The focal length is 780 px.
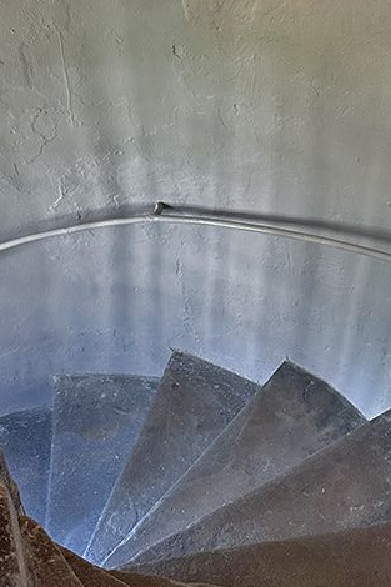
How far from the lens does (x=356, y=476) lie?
10.4ft

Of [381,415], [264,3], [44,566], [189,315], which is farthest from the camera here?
[189,315]

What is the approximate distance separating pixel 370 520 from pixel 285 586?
0.62 m

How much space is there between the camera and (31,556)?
2150 mm

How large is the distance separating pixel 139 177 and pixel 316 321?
109cm

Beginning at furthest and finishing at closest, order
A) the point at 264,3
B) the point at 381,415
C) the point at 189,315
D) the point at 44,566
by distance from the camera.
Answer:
the point at 189,315 → the point at 381,415 → the point at 264,3 → the point at 44,566

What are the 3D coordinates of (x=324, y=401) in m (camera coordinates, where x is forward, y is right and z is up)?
(3.64, 0.61, -0.51)

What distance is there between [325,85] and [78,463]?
2.32 meters

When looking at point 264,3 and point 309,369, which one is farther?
point 309,369

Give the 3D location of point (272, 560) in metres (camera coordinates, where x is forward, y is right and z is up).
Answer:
(2.68, 0.27, -0.92)

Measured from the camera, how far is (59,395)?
408cm

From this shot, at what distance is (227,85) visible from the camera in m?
2.86

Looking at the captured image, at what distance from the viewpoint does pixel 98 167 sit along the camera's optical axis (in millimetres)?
3226

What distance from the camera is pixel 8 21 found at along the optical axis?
2683mm

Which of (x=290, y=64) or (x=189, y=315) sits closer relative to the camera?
(x=290, y=64)

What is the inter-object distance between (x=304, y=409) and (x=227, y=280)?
2.29 ft

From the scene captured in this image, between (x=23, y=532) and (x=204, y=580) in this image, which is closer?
(x=23, y=532)

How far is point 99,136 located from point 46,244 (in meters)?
0.64

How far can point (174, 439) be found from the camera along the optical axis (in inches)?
150

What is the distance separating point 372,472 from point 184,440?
3.34 ft

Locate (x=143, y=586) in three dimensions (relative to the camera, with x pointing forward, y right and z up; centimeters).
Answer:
(239, -16, -89)

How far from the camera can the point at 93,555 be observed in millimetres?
3716

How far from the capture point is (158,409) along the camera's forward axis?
384cm
